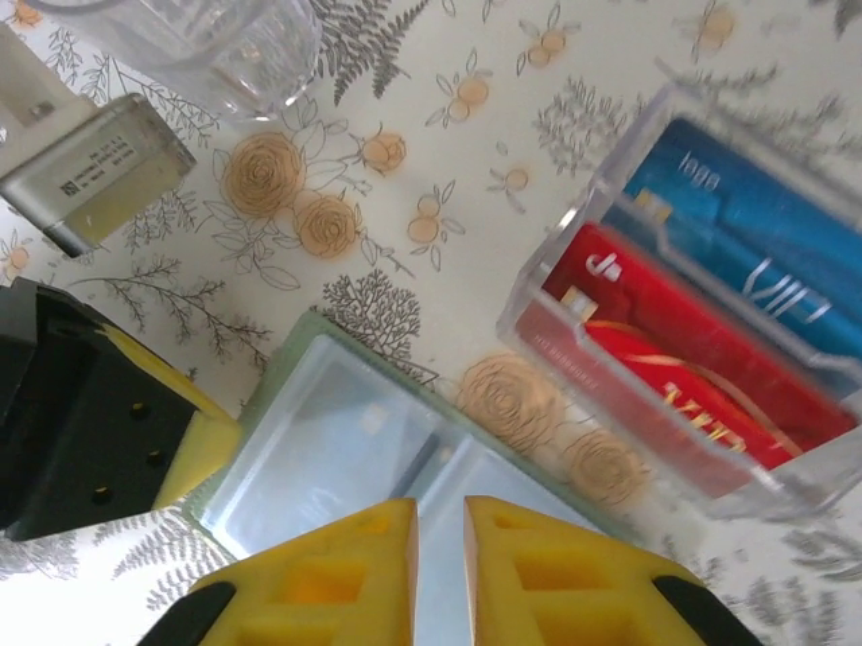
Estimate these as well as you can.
(1) If the gripper sweeps from the far right of the camera view to the far left, does it pass the blue credit card near (741, 222) after or before passing its current position?
a) after
b) before
Solution: b
(2) In which direction, left or right, would the blue credit card near (741, 222) travel across the frame if it were taken away from the middle?
a) right
b) left
Solution: a
(3) If the red credit card near (746, 380) were pushed to the right in the image, would it end up nearer the photo's centre?
a) no
b) yes
Solution: a
